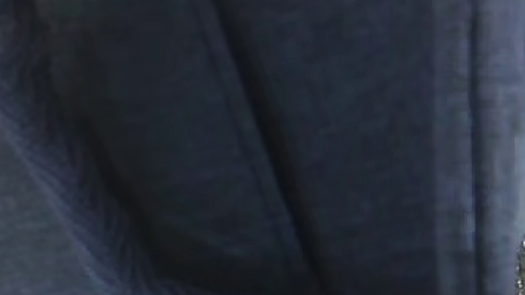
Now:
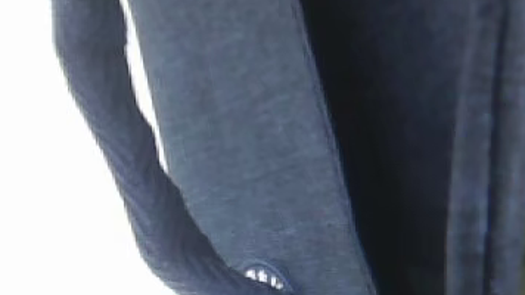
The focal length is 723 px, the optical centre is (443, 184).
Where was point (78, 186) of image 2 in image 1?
out of view
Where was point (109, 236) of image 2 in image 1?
out of view
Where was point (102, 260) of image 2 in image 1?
out of view
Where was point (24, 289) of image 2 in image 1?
out of view
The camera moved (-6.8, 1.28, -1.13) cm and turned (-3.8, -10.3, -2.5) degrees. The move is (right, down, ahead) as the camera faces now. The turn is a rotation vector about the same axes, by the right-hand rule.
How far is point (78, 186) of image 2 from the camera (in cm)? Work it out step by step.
In image 1: out of view, so can't triangulate
Depth by eye ~ 23.7 cm
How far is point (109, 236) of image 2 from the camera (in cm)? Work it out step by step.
In image 1: out of view, so can't triangulate
Depth by eye ~ 23.9 cm
